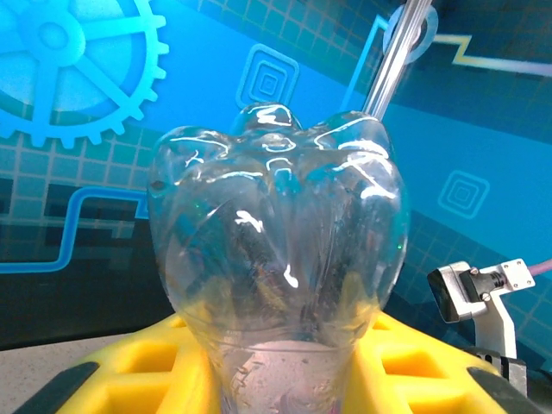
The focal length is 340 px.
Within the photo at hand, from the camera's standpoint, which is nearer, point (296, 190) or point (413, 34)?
point (296, 190)

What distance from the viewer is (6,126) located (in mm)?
430

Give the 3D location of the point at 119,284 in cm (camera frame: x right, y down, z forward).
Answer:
(-28.7, 14.2, 61.2)

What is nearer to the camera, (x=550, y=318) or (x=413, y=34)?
(x=550, y=318)

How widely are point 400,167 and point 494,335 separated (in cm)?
53.2

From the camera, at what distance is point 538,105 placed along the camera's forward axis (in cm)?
54.0

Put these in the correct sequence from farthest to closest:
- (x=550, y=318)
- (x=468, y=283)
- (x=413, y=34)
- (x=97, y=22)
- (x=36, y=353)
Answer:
(x=413, y=34) > (x=36, y=353) > (x=550, y=318) > (x=97, y=22) > (x=468, y=283)

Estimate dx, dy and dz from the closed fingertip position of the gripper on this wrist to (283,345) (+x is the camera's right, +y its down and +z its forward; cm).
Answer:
(0.0, -1.0, -3.4)

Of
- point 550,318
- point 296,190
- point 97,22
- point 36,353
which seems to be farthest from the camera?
point 36,353

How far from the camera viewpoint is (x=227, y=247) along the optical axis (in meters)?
0.055

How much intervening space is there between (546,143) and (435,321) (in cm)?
35.9

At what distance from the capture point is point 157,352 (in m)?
0.067

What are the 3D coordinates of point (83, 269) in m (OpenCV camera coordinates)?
(-0.325, 0.106, 0.562)

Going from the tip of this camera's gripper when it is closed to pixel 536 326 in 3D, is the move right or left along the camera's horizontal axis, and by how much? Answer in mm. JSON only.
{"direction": "right", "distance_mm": 401}

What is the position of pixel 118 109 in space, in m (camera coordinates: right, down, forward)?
(-0.234, -0.145, 0.496)

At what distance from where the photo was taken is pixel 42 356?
1.797 feet

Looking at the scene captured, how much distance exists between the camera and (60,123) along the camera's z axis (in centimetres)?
46.2

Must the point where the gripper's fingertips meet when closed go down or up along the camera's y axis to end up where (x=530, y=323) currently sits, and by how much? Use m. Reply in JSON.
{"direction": "down", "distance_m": 0.148}

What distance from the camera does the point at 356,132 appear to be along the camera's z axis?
0.070 m

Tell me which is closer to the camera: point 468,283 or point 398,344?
point 398,344

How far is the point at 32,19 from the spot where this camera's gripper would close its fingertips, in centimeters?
50.0

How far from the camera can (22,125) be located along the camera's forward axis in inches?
17.27

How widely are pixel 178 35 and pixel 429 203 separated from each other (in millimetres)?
543

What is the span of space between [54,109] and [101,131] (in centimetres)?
6.4

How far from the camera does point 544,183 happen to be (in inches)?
20.66

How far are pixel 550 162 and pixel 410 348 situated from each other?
615 millimetres

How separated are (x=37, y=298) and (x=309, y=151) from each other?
0.634 m
